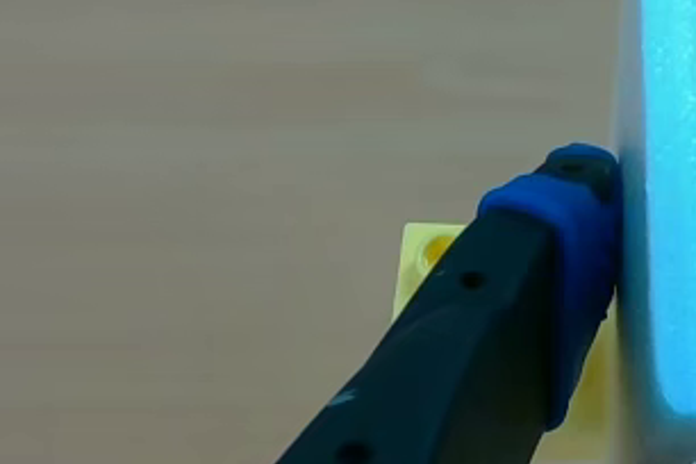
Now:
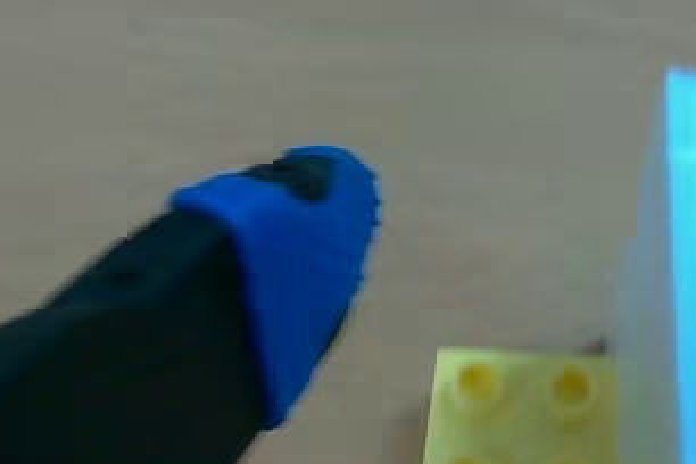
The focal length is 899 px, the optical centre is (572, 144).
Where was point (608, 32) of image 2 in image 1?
[504, 61]
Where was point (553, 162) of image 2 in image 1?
[460, 189]
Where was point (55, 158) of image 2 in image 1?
out of view
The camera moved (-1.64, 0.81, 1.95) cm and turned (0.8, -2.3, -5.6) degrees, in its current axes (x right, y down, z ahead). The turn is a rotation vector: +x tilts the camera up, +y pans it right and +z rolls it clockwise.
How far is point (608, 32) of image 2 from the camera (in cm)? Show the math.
In image 1: (504, 61)
Lens distortion: small
With the camera's turn undone = (504, 61) rotated by (-0.8, 2.3, 5.6) degrees = (548, 69)
Parallax in x = 548 - 608 = -60 px
Pixels from centre = 548 - 572 = -24 px
Depth = (focal length × move right - pixels from centre × move ahead) / parallax = (899 × (-1.64) - (-24) × 1.95) / (-60) = (-1474.36 - (-46.8)) / (-60) = -1427.56 / (-60) = 23.8 cm
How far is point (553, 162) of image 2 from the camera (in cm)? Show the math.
In image 1: (460, 189)
Lens distortion: small
With the camera's turn undone = (460, 189) rotated by (-0.8, 2.3, 5.6) degrees = (492, 192)
Parallax in x = 492 - 553 = -61 px
Pixels from centre = 492 - 572 = -80 px
Depth = (focal length × move right - pixels from centre × move ahead) / parallax = (899 × (-1.64) - (-80) × 1.95) / (-61) = (-1474.36 - (-156)) / (-61) = -1318.36 / (-61) = 21.6 cm
